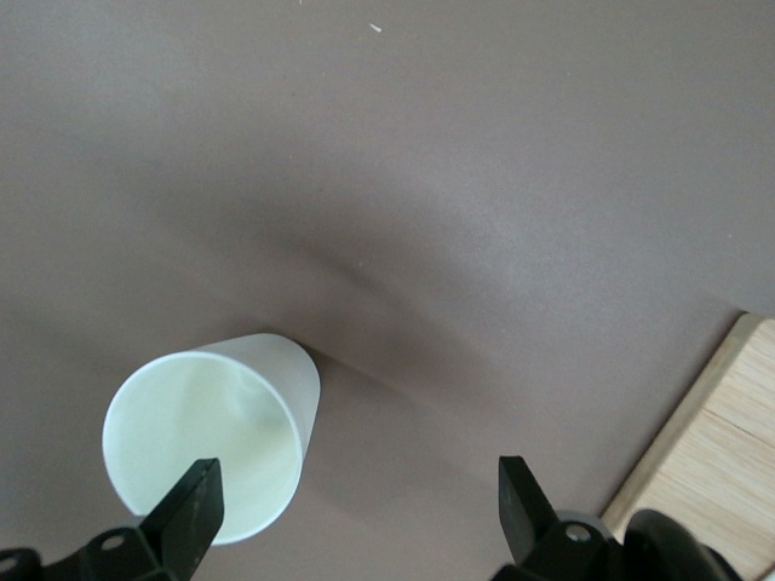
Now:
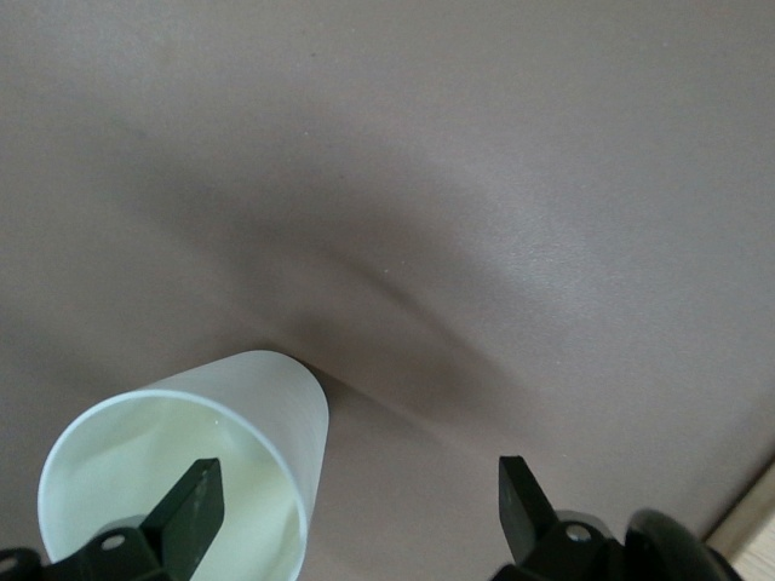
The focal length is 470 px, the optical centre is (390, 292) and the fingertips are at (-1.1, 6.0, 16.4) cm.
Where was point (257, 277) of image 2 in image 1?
[257, 275]
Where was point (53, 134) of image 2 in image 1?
[87, 168]
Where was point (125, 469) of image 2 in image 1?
[160, 427]
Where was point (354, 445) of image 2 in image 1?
[343, 408]
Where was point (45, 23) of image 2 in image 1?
[78, 80]
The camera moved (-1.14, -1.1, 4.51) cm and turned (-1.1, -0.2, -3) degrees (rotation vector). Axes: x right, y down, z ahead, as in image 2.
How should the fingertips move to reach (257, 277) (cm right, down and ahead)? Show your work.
In image 1: (257, 275)
Lens distortion: small
Corrected for the turn = (257, 275) rotated by (1.1, 0.2, 3) degrees = (260, 259)
Shift in y = 259 - 277 = -18 px
Pixels from centre = 259 - 292 = -33 px
Depth = (focal length * move down - pixels from centre * move ahead) / shift = (470 * (-1.1) - (-33) * 4.51) / (-18) = (-517 - (-148.83)) / (-18) = -368.17 / (-18) = 20.5 cm
Right of the camera = (x - centre x) * depth / focal length = (257 - 390) * 20.5 / 470 = -5.8 cm
Down from the camera = (y - centre y) * depth / focal length = (277 - 292) * 20.5 / 470 = -0.7 cm
Offset = (right, down, depth) - fingertips = (-5.8, -0.7, 20.5) - (-1.1, 6.0, 16.4) = (-4.7, -6.7, 4.1) cm
Would closing now pinch that exact spot? no
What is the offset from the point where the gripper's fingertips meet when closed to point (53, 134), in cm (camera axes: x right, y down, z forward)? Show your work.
In image 1: (87, 168)
Lens distortion: small
Corrected for the turn = (87, 168) rotated by (1.1, 0.2, 3) degrees = (95, 143)
Shift in x = 95 - 53 = 42 px
Pixels from centre = 95 - 390 = -295 px
Depth = (focal length * move right - pixels from centre * move ahead) / shift = (470 * (-1.14) - (-295) * 4.51) / 42 = (-535.8 - (-1330.45)) / 42 = 794.65 / 42 = 18.9 cm
Right of the camera ≈ -13.7 cm
Down from the camera ≈ -6.4 cm
Offset = (right, down, depth) - fingertips = (-13.7, -6.4, 18.9) - (-1.1, 6.0, 16.4) = (-12.6, -12.4, 2.5) cm
Would closing now pinch that exact spot? no
